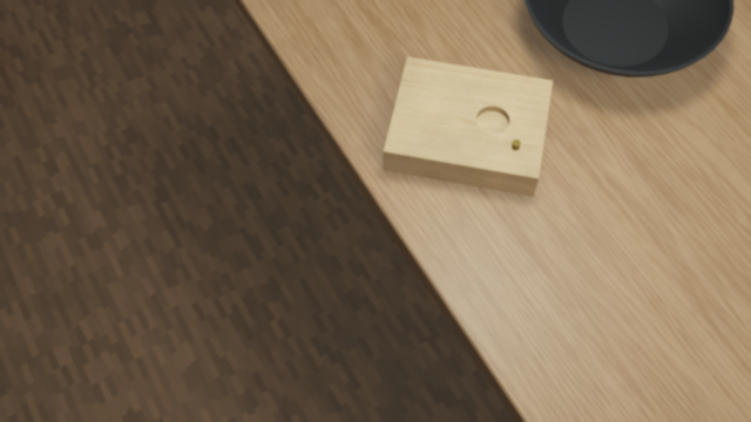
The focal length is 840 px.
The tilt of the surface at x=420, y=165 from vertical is 0°.
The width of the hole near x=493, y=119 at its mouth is 34 mm.
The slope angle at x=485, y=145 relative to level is 0°.
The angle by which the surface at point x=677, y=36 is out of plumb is 50°.
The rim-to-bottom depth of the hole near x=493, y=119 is 9 mm.
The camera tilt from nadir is 28°.
